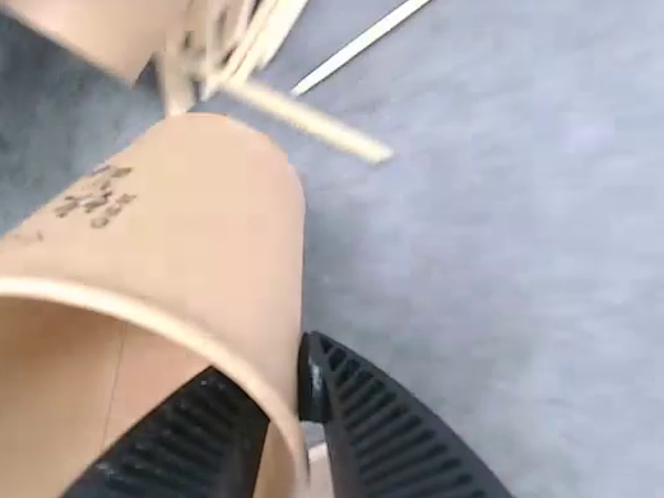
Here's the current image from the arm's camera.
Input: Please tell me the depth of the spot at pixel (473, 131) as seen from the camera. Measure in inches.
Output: It's 12 in away.
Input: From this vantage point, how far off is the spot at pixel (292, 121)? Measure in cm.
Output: About 28 cm.
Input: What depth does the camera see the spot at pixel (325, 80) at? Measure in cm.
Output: The depth is 28 cm.
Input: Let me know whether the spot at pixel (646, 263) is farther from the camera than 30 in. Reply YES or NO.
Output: NO
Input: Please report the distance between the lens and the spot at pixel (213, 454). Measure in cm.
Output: Its depth is about 9 cm.
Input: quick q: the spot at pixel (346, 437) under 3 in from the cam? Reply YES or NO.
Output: NO
